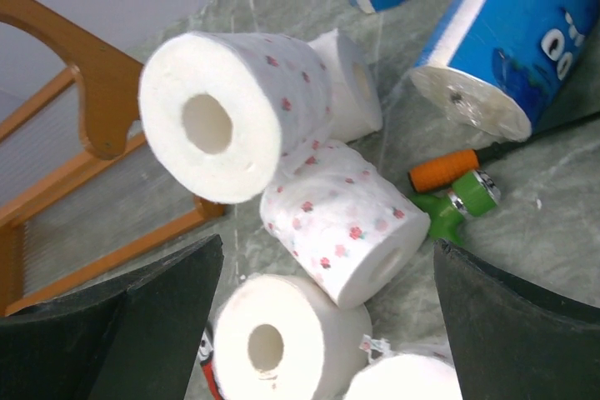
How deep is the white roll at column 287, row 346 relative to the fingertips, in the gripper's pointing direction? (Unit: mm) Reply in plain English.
11 mm ahead.
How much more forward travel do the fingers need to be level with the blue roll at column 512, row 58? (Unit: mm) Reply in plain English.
Around 155 mm to go.
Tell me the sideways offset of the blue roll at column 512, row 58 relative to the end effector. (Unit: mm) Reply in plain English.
Around 127 mm right.
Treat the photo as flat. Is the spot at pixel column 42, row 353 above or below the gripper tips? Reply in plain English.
In the photo, the spot at pixel column 42, row 353 is below the gripper tips.
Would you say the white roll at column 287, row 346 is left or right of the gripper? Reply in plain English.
Hmm, left.
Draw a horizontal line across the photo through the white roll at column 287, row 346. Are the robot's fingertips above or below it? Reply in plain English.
In the photo, the robot's fingertips are above the white roll at column 287, row 346.
